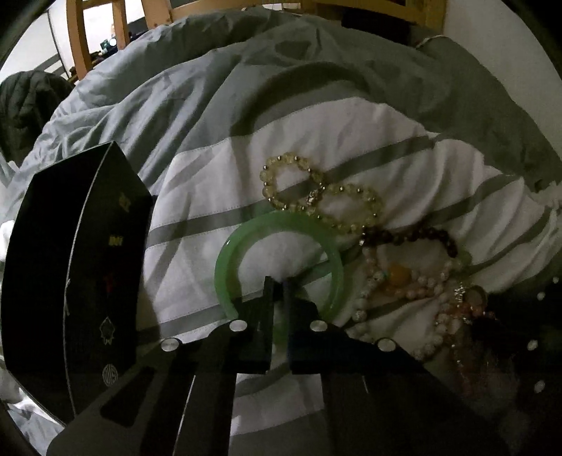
### Depth reading at the rumpled grey-and-white striped duvet at pixel 266,147? Use meters.
0.125 meters

### how far away is the surface at 279,73 from the camera in this shot
Use meters.
0.130 meters

### is the surface at 308,209 closer than 0.3 meters to the camera
Reply YES or NO.
YES

